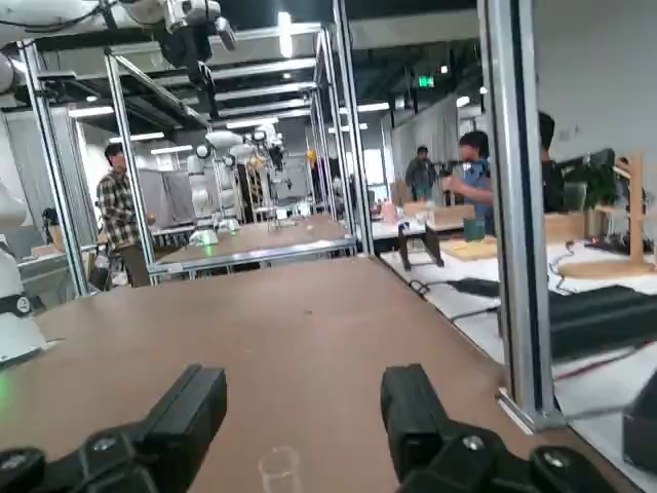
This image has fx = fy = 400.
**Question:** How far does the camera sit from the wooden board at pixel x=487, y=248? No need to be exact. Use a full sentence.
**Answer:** Along the camera's viewing axis, the wooden board at pixel x=487, y=248 is 144 cm out.

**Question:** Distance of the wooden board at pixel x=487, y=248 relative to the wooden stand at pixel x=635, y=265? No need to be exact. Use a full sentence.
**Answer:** The estimated distance from the wooden board at pixel x=487, y=248 to the wooden stand at pixel x=635, y=265 is 48 cm.

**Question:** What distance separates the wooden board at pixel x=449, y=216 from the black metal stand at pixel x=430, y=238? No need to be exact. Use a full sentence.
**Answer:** The Euclidean distance from the wooden board at pixel x=449, y=216 to the black metal stand at pixel x=430, y=238 measures 104 cm.

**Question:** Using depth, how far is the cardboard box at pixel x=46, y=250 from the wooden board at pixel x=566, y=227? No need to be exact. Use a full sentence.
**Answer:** Measured in 3D, the distance from the cardboard box at pixel x=46, y=250 to the wooden board at pixel x=566, y=227 is 457 cm.

